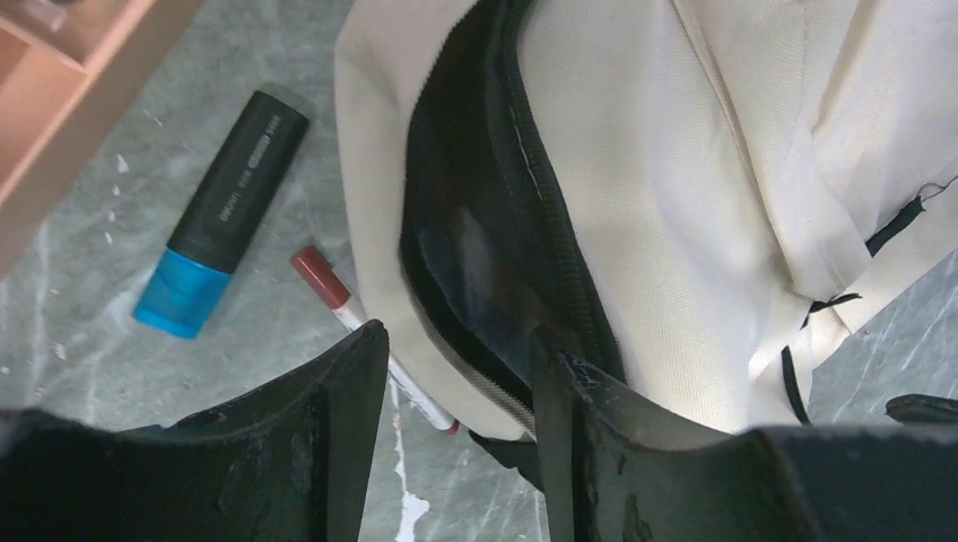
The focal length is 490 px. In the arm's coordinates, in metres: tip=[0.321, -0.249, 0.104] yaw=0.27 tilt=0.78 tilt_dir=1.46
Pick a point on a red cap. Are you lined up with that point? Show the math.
Red cap: at (307, 260)
Going straight down, the gripper lands at: (447, 321)
Error right in the image ≈ -0.042 m
Error up in the image ≈ 0.011 m
Image right, in the arm's axes = (cos(yaw), sin(yaw)) = (cos(0.27), sin(0.27)) = (0.964, 0.267)
Image up, in the arm's axes = (-sin(yaw), cos(yaw)) = (-0.267, 0.964)
Move = error right × image right + error up × image up = -0.042 × (0.964, 0.267) + 0.011 × (-0.267, 0.964) = (-0.043, -0.001) m
Target = tip + move = (0.321, -0.249) + (-0.043, -0.001) = (0.278, -0.250) m
Length of the move = √((-0.043)² + (-0.001)²) = 0.043 m
Lined up (within 0.02 m)? 0.043 ≥ 0.02, so no
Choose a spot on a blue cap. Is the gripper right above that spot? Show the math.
Blue cap: at (188, 285)
Going straight down, the gripper lands at: (447, 321)
Error right in the image ≈ -0.088 m
Error up in the image ≈ 0.004 m
Image right, in the arm's axes = (cos(yaw), sin(yaw)) = (cos(0.27), sin(0.27)) = (0.964, 0.267)
Image up, in the arm's axes = (-sin(yaw), cos(yaw)) = (-0.267, 0.964)
Move = error right × image right + error up × image up = -0.088 × (0.964, 0.267) + 0.004 × (-0.267, 0.964) = (-0.086, -0.020) m
Target = tip + move = (0.321, -0.249) + (-0.086, -0.020) = (0.235, -0.269) m
Length of the move = √((-0.086)² + (-0.020)²) = 0.088 m
Lined up (within 0.02 m)? 0.088 ≥ 0.02, so no
